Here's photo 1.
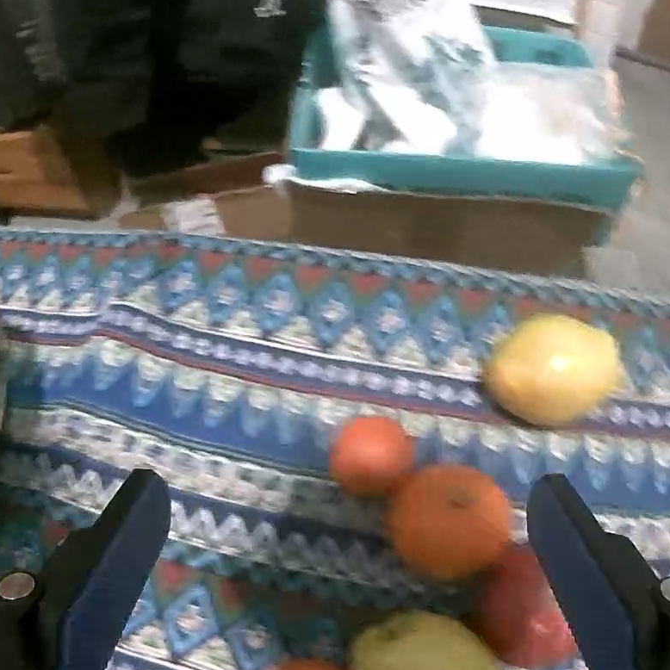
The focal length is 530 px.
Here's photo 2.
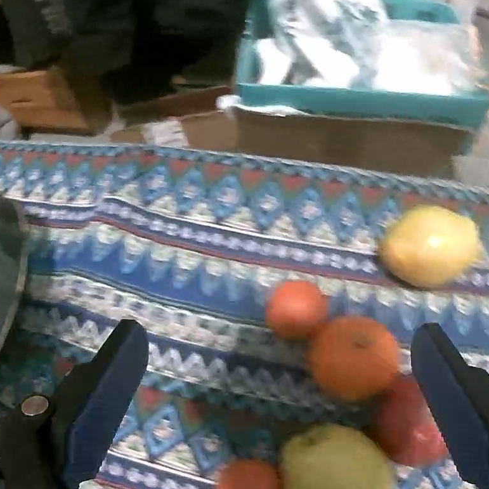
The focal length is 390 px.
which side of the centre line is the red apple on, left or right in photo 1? right
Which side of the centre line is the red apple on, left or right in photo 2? right
